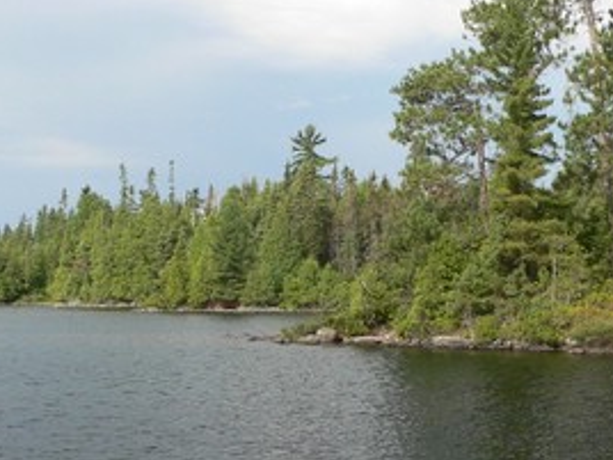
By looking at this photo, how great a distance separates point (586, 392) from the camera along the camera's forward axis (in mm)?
43274

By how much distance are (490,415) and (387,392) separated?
8794mm

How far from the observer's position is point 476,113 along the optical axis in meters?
79.0

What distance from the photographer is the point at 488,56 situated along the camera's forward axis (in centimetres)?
7694

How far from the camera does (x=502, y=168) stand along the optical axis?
71.6 m

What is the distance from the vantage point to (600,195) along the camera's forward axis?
255 ft

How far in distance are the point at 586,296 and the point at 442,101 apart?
21.5 m

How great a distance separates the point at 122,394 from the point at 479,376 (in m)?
18.7

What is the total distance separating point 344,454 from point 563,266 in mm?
42485

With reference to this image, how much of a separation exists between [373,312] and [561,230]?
56.8ft

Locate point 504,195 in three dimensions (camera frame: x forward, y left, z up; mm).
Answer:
(71593, -14477, 2453)

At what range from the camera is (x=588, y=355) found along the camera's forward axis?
6120 cm

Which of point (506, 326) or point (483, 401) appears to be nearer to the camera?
point (483, 401)

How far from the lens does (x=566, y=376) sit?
49.9m

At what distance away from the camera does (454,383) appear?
1887 inches

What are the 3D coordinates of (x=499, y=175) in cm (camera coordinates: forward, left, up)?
(7166, -1414, 396)

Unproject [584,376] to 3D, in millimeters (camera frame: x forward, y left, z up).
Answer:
(49715, -14236, -7546)

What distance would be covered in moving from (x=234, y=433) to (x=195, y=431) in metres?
1.54

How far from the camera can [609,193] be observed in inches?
3026
